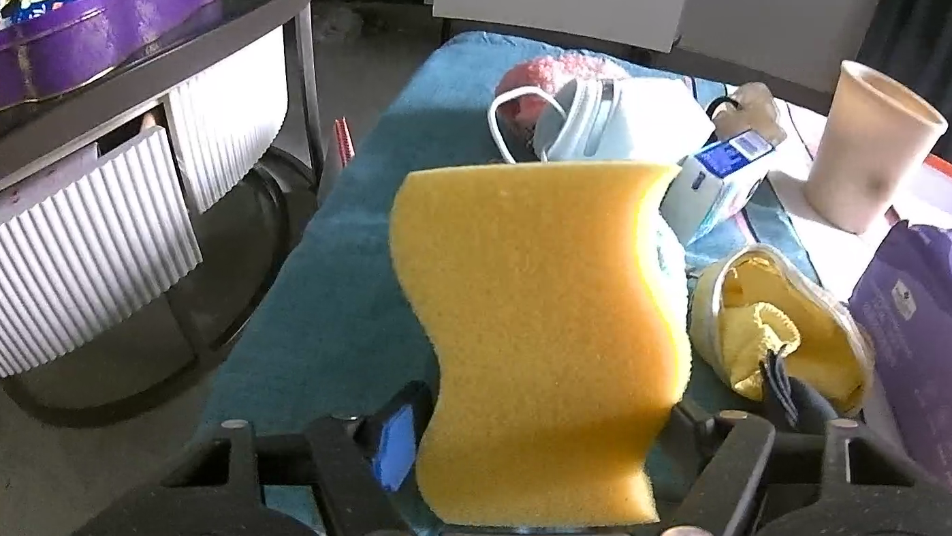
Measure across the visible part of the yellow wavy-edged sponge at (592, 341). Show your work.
Real span ≈ 5.8 cm
Edges: (437, 354), (686, 334)
Apparent span = √((686 − 437)² + (354 − 334)²) = 250 px
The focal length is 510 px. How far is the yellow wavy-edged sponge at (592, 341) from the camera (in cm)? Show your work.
Distance from the camera = focal length × real span ÷ apparent span = 510 × 5.8 ÷ 250 = 11.8 cm
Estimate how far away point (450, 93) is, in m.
0.356
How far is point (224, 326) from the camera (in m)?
0.591
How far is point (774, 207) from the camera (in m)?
0.304
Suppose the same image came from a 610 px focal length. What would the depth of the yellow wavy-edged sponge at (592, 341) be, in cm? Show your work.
Distance from the camera = focal length × real span ÷ apparent span = 610 × 5.8 ÷ 250 = 14.2 cm
